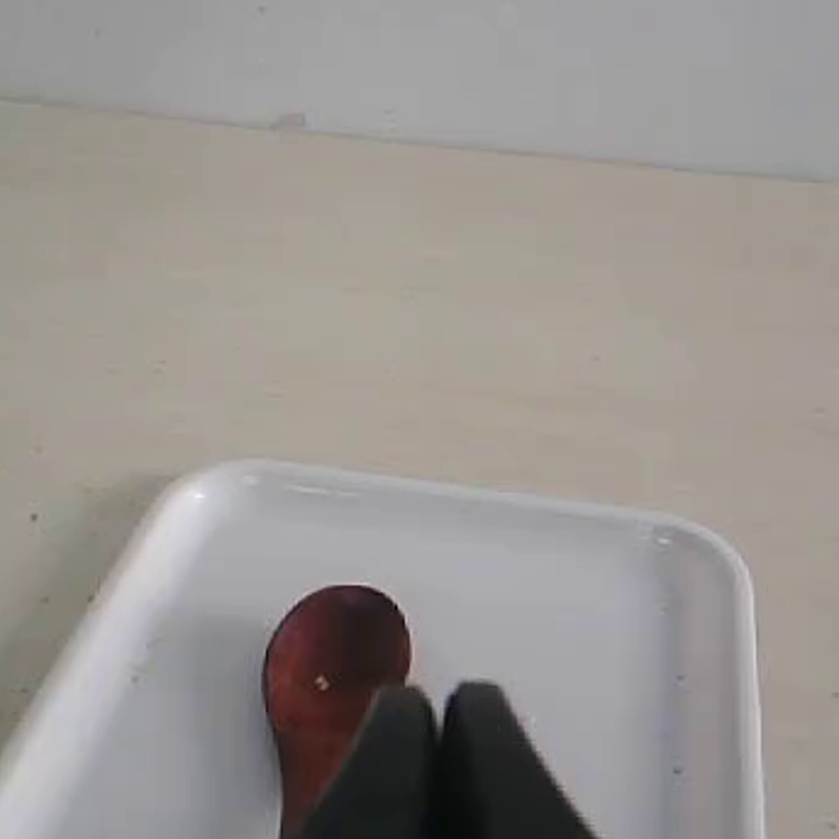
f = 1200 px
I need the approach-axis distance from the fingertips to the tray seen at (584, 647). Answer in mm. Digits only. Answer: 229
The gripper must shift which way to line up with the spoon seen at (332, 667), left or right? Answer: left
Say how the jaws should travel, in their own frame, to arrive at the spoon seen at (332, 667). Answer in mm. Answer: 32 to the left, then 106 down, then 197 forward
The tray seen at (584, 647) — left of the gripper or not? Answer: Nope
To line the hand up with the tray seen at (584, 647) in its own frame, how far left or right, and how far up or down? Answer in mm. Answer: 43 to the right, then 118 down
